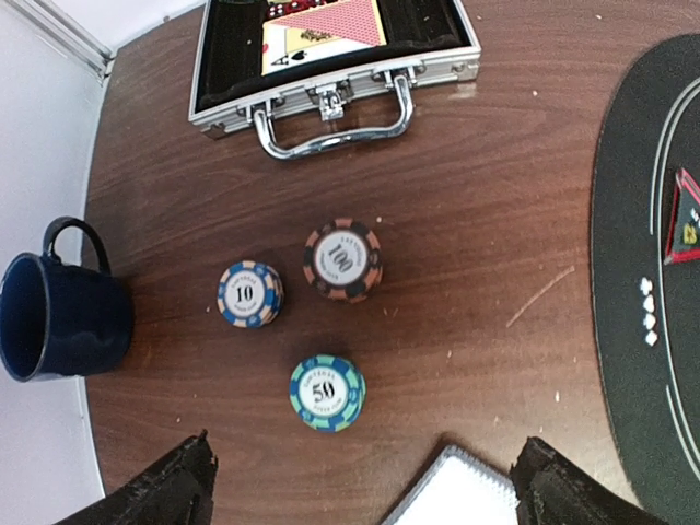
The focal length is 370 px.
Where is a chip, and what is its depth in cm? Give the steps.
Pixel: (326, 385)
Endpoints: (289, 384), (364, 403)
Apparent size = sqrt((364 - 289)^2 + (403 - 384)^2) = 77 px
Actual size: about 4.3 cm
Distance = focal length * actual size / apparent size = 370 * 4.3 / 77 = 20.7 cm
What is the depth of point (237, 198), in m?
0.247
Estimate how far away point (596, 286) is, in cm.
19.0
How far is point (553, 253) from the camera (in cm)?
20.0
